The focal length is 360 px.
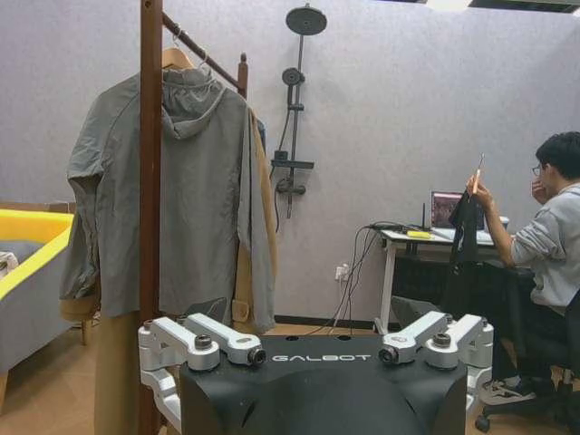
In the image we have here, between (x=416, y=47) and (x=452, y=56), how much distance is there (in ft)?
0.80

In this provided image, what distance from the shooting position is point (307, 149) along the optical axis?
236.9 centimetres

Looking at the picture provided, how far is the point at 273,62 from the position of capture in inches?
90.80

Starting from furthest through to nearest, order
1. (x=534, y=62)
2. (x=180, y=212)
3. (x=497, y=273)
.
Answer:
(x=534, y=62), (x=497, y=273), (x=180, y=212)

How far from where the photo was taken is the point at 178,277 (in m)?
0.99

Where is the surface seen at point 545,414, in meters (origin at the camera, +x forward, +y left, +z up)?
(1.674, -1.199, -0.908)

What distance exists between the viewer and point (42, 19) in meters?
2.31

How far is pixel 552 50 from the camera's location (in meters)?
2.28

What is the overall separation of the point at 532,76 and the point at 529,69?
50mm

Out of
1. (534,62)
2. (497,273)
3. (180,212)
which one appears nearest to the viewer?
(180,212)

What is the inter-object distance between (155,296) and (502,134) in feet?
7.81

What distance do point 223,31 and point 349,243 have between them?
1617 mm

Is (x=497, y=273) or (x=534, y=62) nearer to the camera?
(x=497, y=273)

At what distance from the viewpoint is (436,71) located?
2301 millimetres

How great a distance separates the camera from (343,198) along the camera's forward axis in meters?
2.41

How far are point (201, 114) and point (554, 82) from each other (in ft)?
8.06

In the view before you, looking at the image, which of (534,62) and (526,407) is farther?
(534,62)

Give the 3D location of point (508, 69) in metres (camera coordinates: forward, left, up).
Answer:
(2.295, -1.411, 0.996)

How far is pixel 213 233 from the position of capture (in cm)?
97.4

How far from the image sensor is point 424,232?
2.02 m

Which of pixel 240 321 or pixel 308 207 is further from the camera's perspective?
pixel 308 207

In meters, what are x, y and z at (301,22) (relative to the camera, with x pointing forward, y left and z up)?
(1.941, -0.054, 1.098)

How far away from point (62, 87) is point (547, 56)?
125.86 inches
